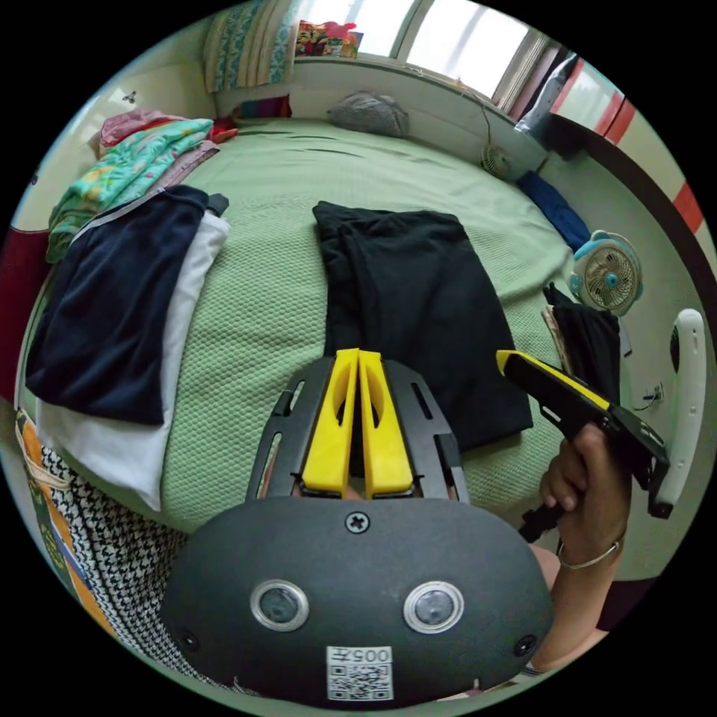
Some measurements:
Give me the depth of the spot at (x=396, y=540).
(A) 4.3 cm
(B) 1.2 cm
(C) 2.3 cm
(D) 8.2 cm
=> A
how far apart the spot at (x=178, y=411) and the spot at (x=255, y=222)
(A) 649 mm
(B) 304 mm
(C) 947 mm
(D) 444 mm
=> B
